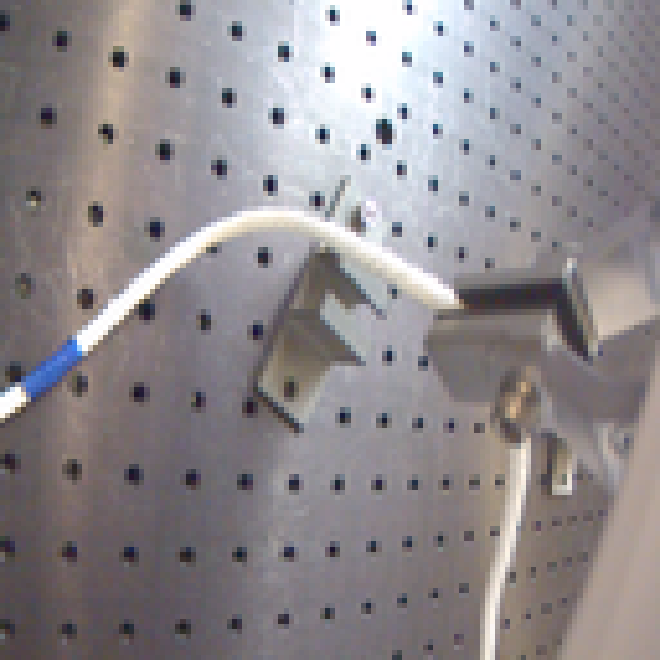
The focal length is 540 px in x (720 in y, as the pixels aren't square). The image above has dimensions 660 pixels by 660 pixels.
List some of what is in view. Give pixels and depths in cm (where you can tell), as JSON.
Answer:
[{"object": "perforated board", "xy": [157, 569], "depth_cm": 20.6}, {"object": "cable", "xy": [213, 234]}, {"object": "metal clip fixture", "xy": [317, 332], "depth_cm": 23.2}]

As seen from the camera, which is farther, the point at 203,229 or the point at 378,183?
the point at 378,183

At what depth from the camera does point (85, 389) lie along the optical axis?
19.7 centimetres

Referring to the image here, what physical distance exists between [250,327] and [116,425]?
0.216ft

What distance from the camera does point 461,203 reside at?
0.314 metres

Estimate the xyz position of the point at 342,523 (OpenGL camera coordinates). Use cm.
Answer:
(0.4, -6.9, -25.8)

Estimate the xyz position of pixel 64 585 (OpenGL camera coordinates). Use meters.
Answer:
(-0.105, -0.073, -0.184)

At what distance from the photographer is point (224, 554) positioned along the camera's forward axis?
223 millimetres

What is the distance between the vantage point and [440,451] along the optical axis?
0.296 m

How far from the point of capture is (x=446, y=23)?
0.984ft

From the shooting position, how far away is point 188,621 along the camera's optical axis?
21.4cm

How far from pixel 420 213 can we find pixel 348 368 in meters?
0.077

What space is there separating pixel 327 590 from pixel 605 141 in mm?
356

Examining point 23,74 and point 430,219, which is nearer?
point 23,74

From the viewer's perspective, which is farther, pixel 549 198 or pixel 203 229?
pixel 549 198

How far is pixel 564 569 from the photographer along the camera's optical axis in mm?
377

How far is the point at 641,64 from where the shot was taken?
468 mm

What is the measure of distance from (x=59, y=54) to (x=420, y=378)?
0.210 meters
